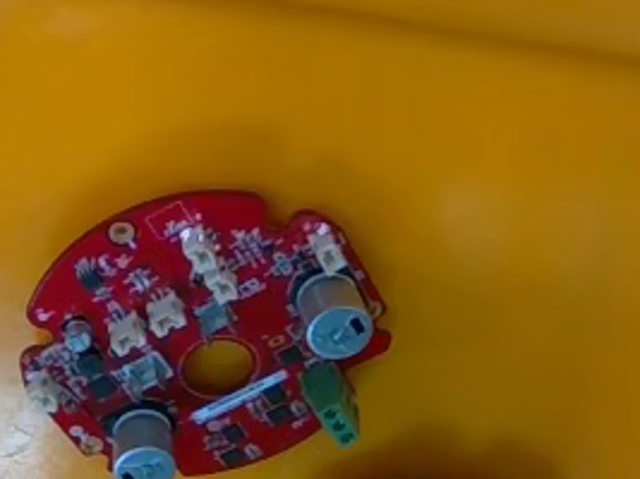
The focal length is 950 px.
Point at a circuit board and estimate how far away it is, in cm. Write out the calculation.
Pixel: (128, 312)
Endpoints: (47, 409), (355, 255)
Size in pixels = √((355 − 47)² + (409 − 255)²) = 344 px
True size ≈ 8.8 cm
Distance = focal length × true size ÷ size in pixels = 950 × 8.8 ÷ 344 = 24.3 cm
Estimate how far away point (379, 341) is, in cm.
24.9
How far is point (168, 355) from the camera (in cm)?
24.4
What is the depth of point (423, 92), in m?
0.23
